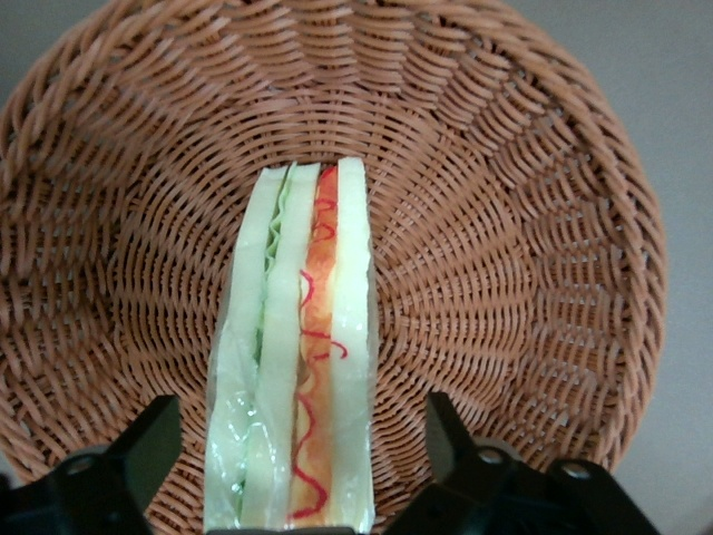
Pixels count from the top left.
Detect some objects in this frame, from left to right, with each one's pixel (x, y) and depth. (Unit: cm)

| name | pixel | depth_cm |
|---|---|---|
| wrapped sandwich | [292, 378] | 13.3 |
| brown wicker basket | [519, 253] | 21.6 |

